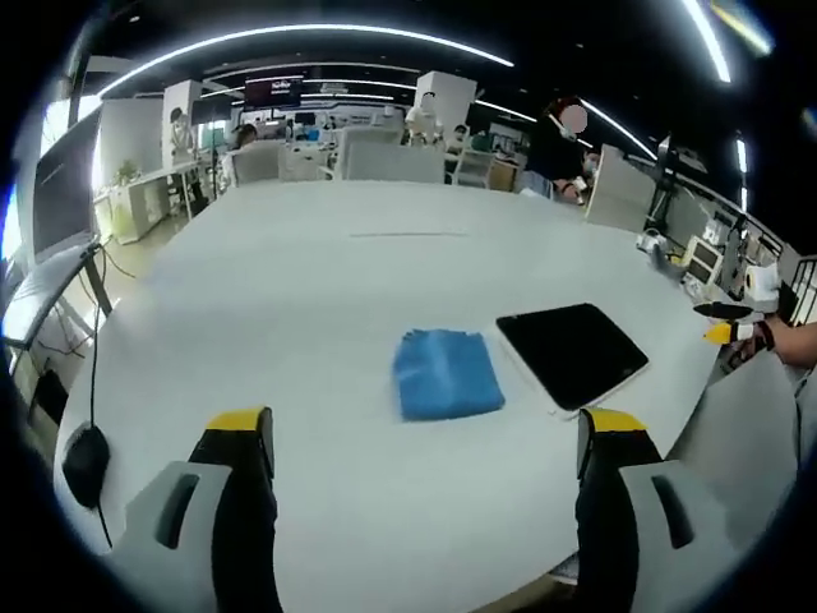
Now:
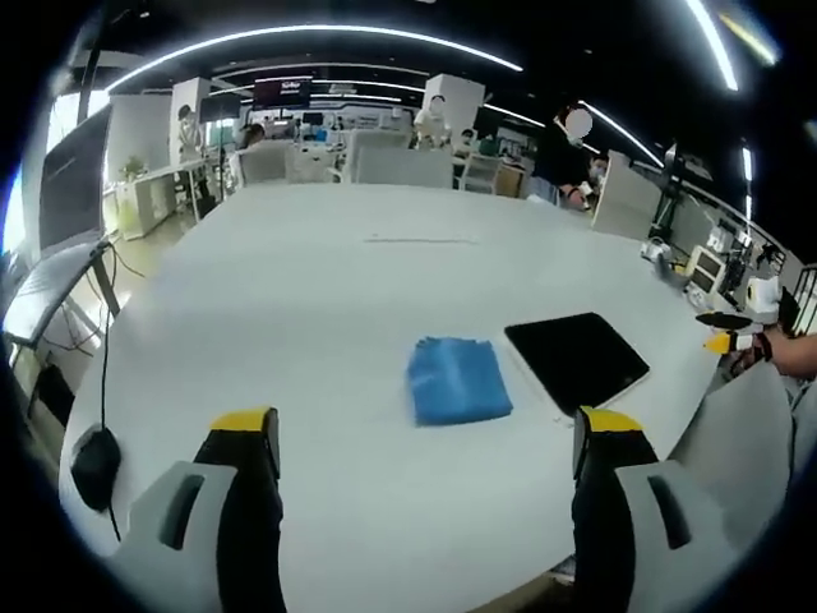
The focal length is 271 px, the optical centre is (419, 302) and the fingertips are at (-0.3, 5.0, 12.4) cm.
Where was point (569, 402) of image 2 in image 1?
[565, 395]
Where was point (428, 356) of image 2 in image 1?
[415, 349]
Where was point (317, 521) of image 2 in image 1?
[312, 519]
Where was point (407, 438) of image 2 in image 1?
[399, 435]
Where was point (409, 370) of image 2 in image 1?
[395, 364]
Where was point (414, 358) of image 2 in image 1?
[400, 351]
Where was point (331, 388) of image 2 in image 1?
[318, 384]
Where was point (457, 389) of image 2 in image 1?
[445, 383]
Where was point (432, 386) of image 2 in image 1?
[418, 379]
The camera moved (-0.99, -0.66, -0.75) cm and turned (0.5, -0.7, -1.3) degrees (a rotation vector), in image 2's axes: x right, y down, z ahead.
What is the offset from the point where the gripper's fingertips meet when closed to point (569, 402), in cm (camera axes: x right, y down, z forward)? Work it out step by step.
Match in image 1: (565, 395)
Lens distortion: too large to triangulate
Depth ~ 25.9 cm
Right of the camera ~ 17.2 cm
Down from the camera ~ 11.4 cm
From the fingertips = (right, down, depth) - fingertips = (17.2, 11.4, 25.9) - (-0.3, 5.0, 12.4) = (17.5, 6.4, 13.5) cm
Would closing now pinch that exact spot? no
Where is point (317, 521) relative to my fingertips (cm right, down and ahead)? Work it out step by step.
Match in image 1: (312, 519)
Lens distortion: too large to triangulate
Depth ~ 14.7 cm
Right of the camera ~ -7.9 cm
Down from the camera ~ 16.9 cm
From the fingertips = (right, down, depth) - fingertips = (-7.9, 16.9, 14.7) - (-0.3, 5.0, 12.4) = (-7.6, 11.9, 2.3) cm
Would closing now pinch that exact spot? no
